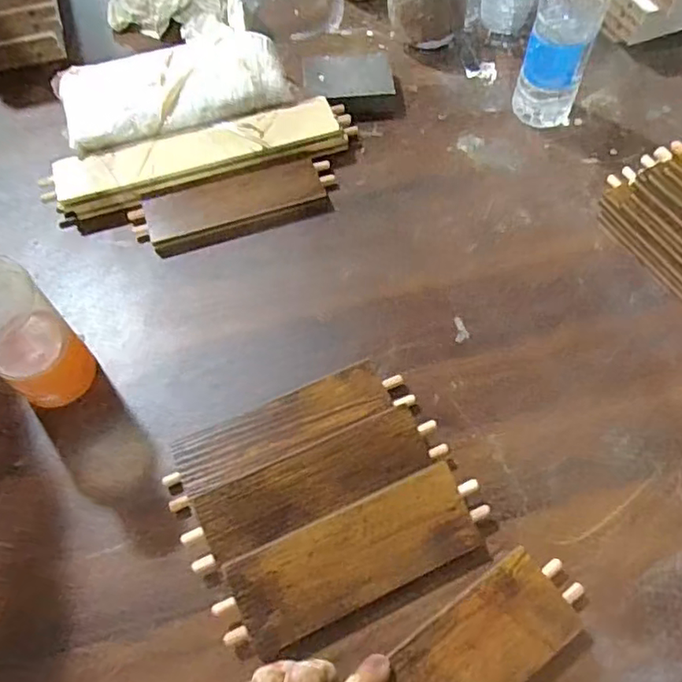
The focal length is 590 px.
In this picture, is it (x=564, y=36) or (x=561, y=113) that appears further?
(x=561, y=113)

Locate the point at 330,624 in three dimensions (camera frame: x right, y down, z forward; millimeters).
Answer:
(-7, 196, 406)

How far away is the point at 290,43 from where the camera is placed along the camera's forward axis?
0.695 metres

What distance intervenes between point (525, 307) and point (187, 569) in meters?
0.357

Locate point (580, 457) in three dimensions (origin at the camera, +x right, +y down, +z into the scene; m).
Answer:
(0.193, 0.094, 0.473)

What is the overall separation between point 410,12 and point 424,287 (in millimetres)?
337

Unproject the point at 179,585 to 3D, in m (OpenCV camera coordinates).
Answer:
(-0.116, 0.175, 0.421)

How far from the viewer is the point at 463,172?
0.607 metres

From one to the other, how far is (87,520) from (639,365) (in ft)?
1.536

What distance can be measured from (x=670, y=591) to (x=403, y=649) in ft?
0.657

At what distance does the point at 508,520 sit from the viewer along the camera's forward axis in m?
0.448

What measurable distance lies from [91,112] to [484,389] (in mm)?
454

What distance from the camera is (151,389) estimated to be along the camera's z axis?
497mm

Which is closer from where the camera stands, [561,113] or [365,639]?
[365,639]

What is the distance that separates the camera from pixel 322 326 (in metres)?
0.519

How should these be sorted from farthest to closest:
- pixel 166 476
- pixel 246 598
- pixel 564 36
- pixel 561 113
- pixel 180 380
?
pixel 561 113
pixel 564 36
pixel 180 380
pixel 166 476
pixel 246 598

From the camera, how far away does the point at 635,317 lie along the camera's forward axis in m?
0.526

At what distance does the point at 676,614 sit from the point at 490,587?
5.33 inches

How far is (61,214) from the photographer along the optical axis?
57.2cm

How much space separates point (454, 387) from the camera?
500mm

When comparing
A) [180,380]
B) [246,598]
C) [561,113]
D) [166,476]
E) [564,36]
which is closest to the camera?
[246,598]

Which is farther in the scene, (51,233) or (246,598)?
(51,233)

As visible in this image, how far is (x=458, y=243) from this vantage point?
0.566 metres
